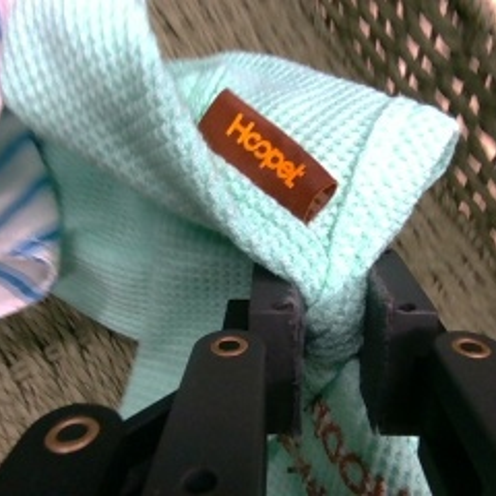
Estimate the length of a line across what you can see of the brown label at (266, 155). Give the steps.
Physical span ≈ 1.1 cm
Edges: (249, 177), (283, 135)
Span in pixels = √((283 − 249)² + (177 − 135)²) = 54 px
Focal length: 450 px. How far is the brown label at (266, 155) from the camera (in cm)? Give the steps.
Depth = focal length × physical span / span in pixels = 450 × 1.1 / 54 = 9.2 cm
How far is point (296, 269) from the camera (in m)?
0.09
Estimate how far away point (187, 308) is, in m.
0.11
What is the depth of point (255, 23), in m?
0.19
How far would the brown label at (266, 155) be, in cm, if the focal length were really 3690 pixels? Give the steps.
Depth = focal length × physical span / span in pixels = 3690 × 1.1 / 54 = 75.2 cm
